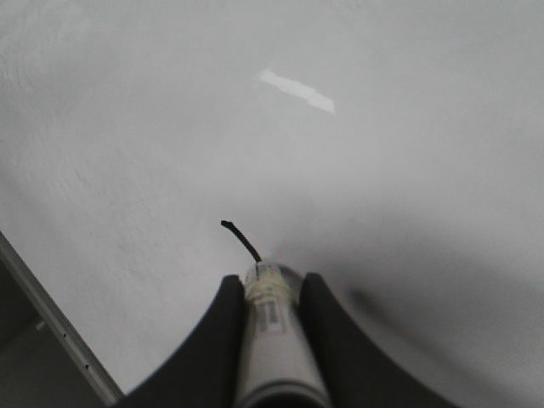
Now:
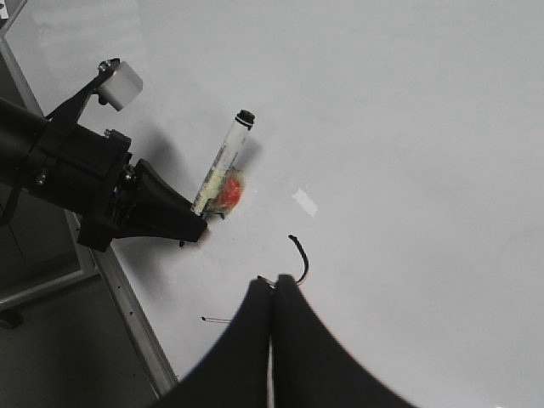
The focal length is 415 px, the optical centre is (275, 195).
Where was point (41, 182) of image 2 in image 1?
moved
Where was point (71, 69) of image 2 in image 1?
out of view
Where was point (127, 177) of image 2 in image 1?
moved
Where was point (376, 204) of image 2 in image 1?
[316, 109]
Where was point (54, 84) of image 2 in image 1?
out of view
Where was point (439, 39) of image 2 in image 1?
out of view
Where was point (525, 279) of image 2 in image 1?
out of view
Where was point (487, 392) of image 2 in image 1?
out of view
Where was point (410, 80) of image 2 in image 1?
out of view
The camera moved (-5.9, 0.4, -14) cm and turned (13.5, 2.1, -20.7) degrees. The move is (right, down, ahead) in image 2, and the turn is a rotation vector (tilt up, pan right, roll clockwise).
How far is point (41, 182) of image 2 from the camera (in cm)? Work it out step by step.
In image 1: it moved, so can't triangulate
Depth by eye ≈ 29.3 cm
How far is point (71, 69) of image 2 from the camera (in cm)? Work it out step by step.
In image 1: out of view, so can't triangulate
Depth by eye ≈ 57.4 cm
